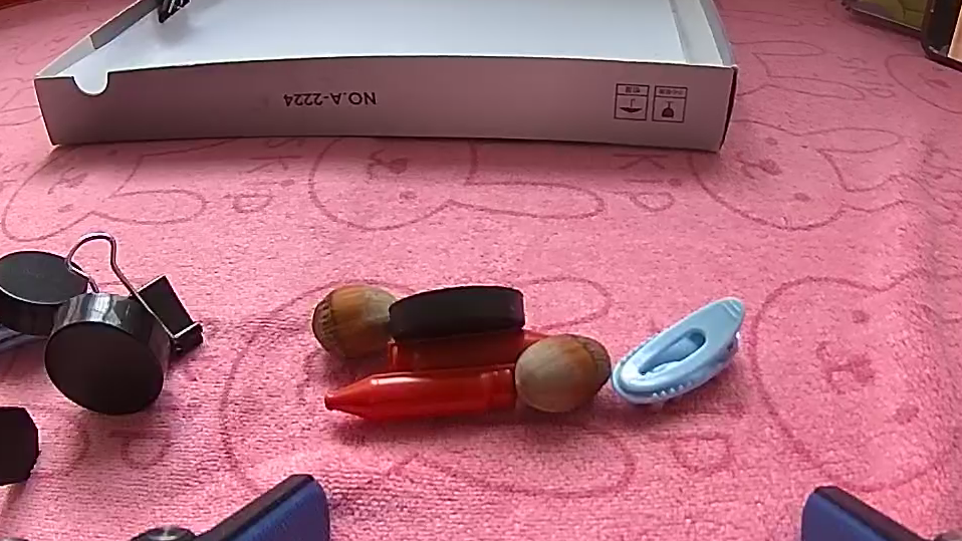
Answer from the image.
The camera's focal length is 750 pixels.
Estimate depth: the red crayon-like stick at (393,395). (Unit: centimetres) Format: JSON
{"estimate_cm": 17.3}
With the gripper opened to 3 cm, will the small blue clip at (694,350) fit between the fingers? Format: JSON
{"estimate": true}
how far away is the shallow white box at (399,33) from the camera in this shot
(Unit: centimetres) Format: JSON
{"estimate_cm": 37.2}
